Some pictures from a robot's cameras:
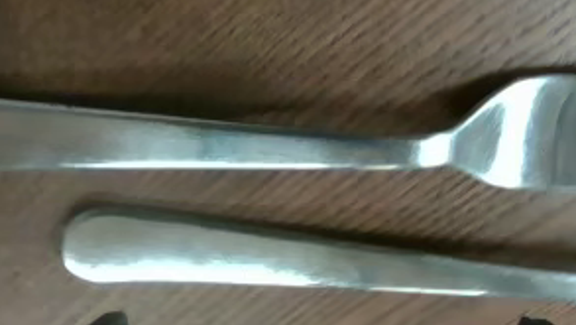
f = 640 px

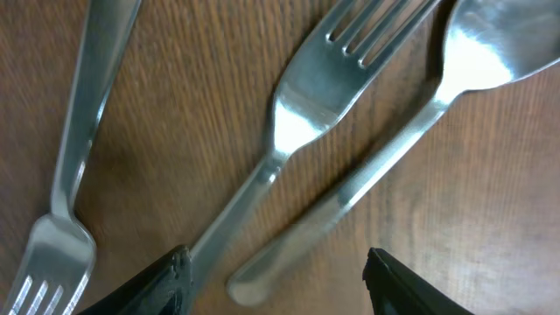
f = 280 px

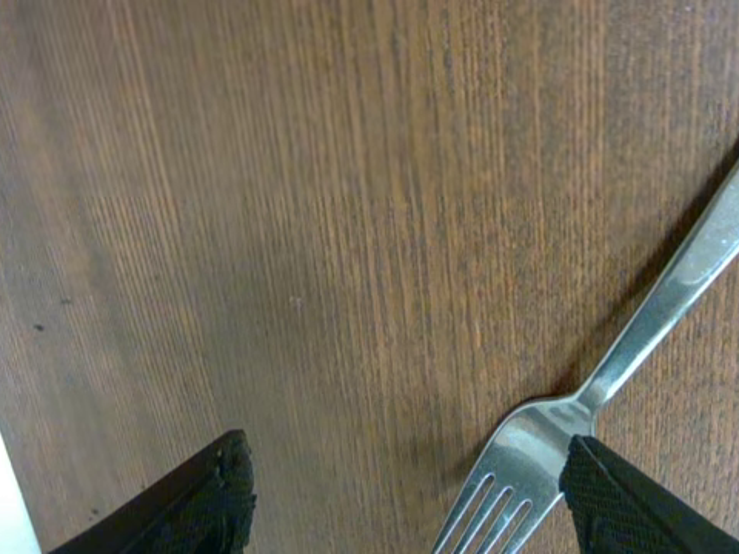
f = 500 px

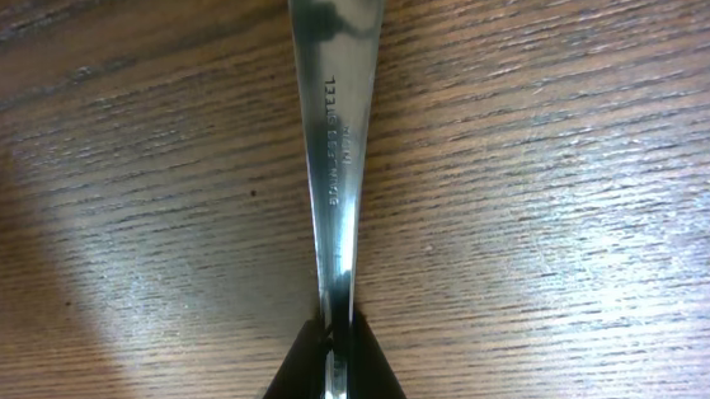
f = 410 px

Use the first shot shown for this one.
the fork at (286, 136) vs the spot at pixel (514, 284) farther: The spot at pixel (514, 284).
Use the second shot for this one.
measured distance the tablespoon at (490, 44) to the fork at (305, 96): 6.3cm.
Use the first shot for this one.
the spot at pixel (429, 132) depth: 12.8cm.
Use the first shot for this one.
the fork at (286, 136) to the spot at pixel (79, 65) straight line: 4.1cm.
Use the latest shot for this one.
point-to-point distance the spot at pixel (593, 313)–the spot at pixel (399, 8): 7.3cm.
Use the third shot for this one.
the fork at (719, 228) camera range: 11.3cm.
